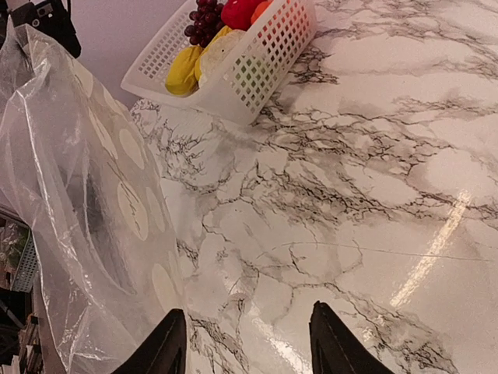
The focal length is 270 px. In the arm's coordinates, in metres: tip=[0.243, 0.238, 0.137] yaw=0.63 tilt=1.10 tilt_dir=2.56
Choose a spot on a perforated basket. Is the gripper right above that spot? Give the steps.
Perforated basket: pixel (261, 66)
Spot straight below the gripper: (338, 318)
Gap right in the image ≈ -0.022 m
Gap up in the image ≈ 0.261 m
Image right, in the arm's axes = (cos(yaw), sin(yaw)) = (cos(0.63), sin(0.63)) = (0.808, 0.589)
Image up, in the arm's axes = (-sin(yaw), cos(yaw)) = (-0.589, 0.808)
Move = gap right · image right + gap up · image up = -0.022 · (0.808, 0.589) + 0.261 · (-0.589, 0.808) = (-0.172, 0.198) m
Target = tip + move = (0.243, 0.238) + (-0.172, 0.198) = (0.071, 0.436) m
Distance to move = √((-0.172)² + 0.198²) = 0.262 m
Lined up (within 0.02 m)? 0.262 ≥ 0.02, so no
